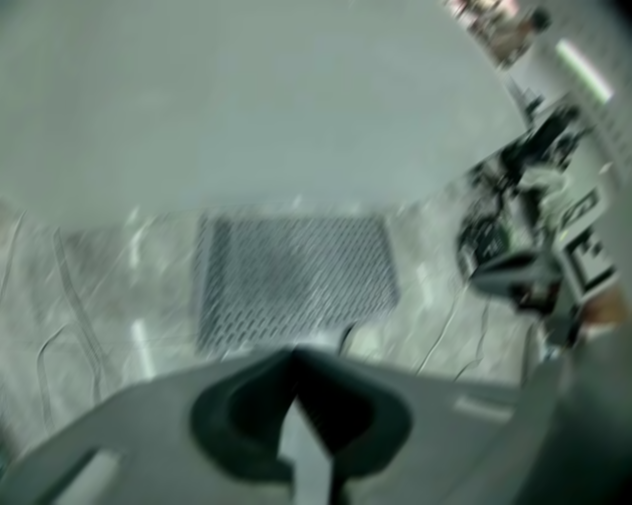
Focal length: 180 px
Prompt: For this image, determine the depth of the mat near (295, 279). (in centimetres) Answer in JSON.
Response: {"answer_cm": 49.9}

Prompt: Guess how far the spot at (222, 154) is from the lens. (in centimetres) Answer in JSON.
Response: {"answer_cm": 29.6}

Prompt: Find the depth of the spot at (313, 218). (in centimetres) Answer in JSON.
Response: {"answer_cm": 57.7}

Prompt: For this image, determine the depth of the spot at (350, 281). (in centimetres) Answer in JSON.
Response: {"answer_cm": 56.5}

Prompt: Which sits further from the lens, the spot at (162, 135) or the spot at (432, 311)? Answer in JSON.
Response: {"answer": "spot at (432, 311)"}

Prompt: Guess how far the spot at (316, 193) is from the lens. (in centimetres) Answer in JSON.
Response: {"answer_cm": 53.4}

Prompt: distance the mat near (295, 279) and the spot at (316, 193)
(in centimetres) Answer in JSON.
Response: {"answer_cm": 26.3}

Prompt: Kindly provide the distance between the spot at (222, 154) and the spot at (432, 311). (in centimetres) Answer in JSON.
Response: {"answer_cm": 88.0}

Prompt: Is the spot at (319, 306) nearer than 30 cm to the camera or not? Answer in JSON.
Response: {"answer": false}

